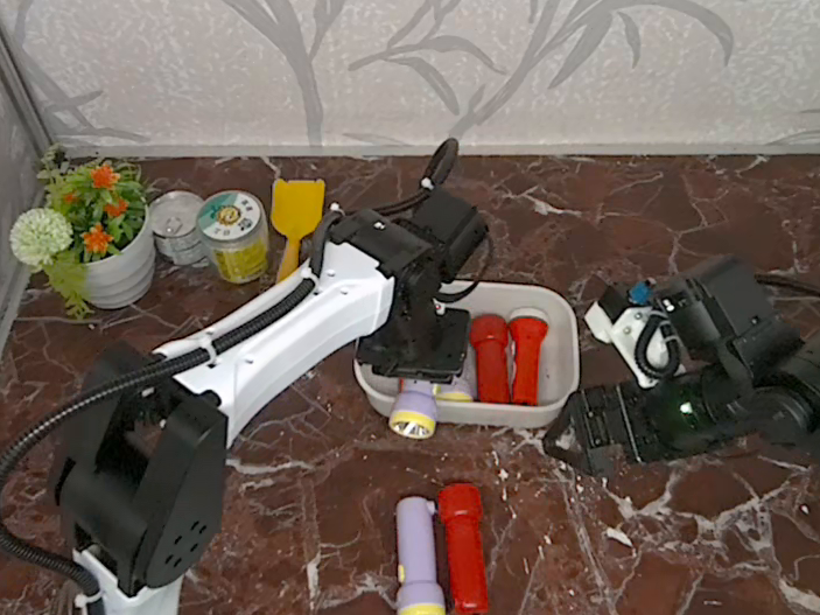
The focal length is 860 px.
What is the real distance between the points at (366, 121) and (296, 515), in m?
0.567
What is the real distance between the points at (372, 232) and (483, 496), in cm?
38.3
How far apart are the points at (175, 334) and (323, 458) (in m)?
0.250
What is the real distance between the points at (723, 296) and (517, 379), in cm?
41.1
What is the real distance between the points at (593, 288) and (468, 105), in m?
0.322
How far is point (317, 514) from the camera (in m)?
0.905
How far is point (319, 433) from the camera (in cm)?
95.9
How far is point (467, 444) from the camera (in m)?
0.953
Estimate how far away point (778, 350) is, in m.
0.591
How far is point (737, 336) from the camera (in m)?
0.582
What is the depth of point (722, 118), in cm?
124.8
